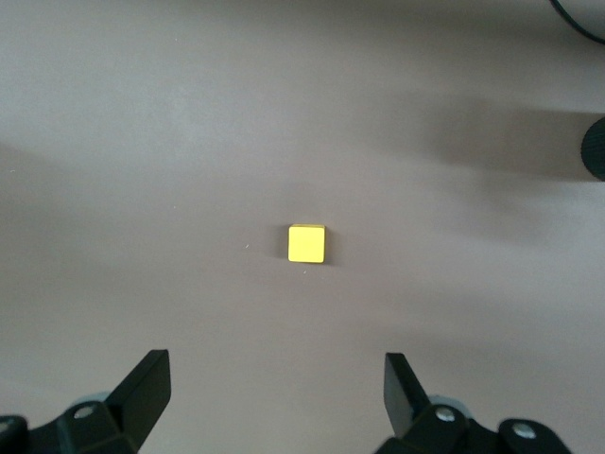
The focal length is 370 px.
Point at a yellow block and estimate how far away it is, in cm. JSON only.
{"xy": [307, 236], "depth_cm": 51.9}
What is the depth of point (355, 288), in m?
0.57
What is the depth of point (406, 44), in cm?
52.5
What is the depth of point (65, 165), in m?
0.59
